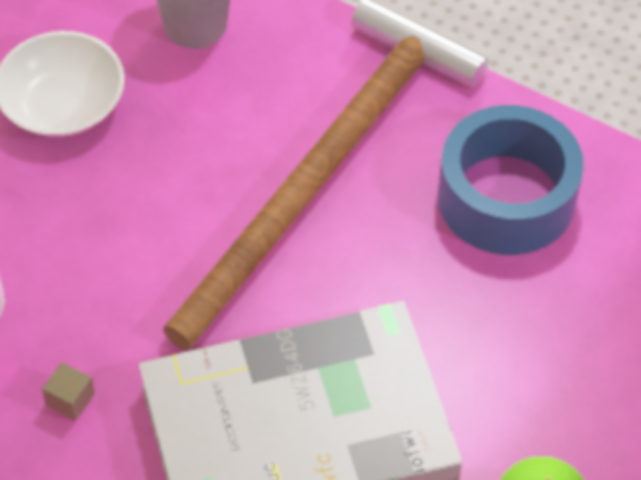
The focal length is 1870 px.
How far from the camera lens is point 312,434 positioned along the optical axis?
1.265 m

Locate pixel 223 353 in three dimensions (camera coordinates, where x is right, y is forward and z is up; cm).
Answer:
(-6.7, 129.9, -7.9)

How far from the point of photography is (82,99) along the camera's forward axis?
4.776 ft

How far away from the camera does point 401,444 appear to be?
1.262 meters

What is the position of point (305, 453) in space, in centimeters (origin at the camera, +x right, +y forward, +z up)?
(-1.0, 125.7, -14.4)

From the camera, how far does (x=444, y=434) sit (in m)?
1.267

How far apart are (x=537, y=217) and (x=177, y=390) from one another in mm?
287

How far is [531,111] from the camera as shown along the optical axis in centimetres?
139.8

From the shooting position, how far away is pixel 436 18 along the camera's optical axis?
2514 millimetres

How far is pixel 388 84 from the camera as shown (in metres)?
1.441

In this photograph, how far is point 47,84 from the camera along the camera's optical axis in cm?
146.4
